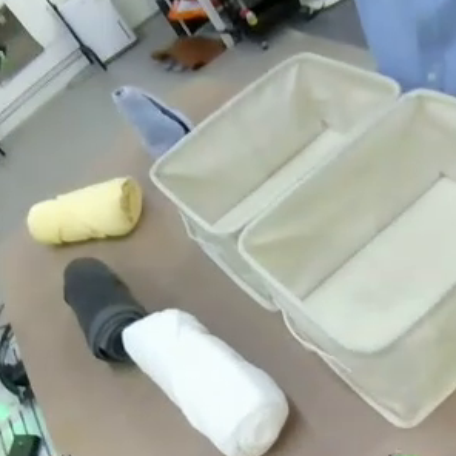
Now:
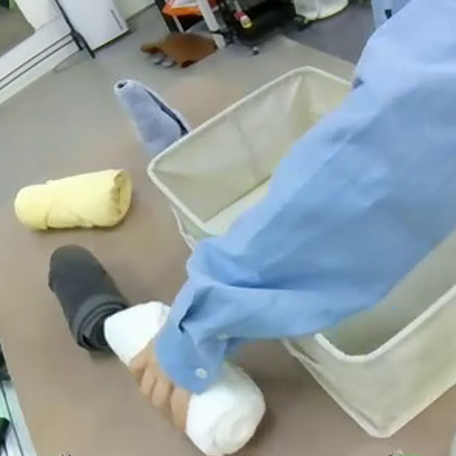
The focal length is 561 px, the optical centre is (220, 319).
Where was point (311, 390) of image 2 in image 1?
[333, 384]
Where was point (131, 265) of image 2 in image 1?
[147, 273]
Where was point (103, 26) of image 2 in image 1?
[111, 38]
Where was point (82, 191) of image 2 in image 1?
[92, 203]
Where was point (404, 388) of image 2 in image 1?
[424, 375]
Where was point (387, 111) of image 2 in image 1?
moved
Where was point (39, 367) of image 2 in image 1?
[61, 382]
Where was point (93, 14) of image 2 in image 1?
[99, 27]
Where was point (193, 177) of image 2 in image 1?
[198, 177]
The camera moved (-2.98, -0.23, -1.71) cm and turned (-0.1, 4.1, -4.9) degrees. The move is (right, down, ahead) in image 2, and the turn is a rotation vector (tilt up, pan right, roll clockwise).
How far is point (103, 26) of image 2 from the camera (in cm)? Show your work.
Same point in image 1: (111, 38)
Lens distortion: too large to triangulate
Depth by eye ~ 378.4 cm
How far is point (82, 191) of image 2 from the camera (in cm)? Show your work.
Same point in image 1: (92, 203)
Lens distortion: too large to triangulate
Depth by eye ~ 88.5 cm
